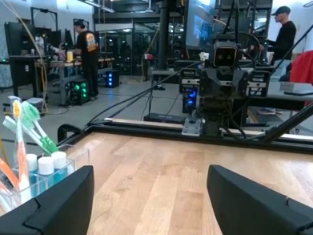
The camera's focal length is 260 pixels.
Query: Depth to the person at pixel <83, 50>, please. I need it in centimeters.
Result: 473.9
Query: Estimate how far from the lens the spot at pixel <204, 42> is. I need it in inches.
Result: 62.8
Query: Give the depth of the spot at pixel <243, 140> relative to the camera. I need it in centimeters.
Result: 73.1
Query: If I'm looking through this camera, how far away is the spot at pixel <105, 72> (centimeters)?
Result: 528.3
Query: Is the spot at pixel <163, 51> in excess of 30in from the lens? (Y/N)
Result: Y
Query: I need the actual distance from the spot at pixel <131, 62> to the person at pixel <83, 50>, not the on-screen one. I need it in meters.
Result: 1.085
